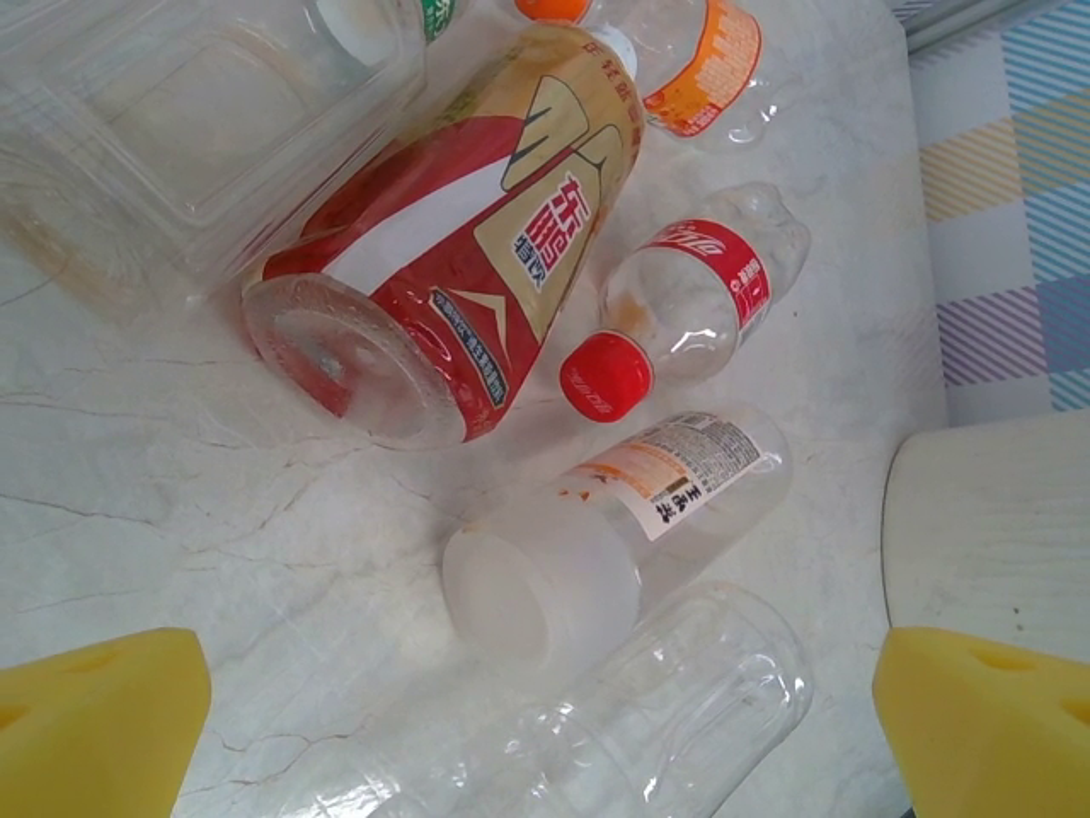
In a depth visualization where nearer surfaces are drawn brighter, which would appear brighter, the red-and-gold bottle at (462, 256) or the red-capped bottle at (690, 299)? the red-and-gold bottle
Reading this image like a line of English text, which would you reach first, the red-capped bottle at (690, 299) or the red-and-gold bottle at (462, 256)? the red-and-gold bottle
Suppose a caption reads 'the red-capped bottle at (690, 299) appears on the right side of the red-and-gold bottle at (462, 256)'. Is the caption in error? no
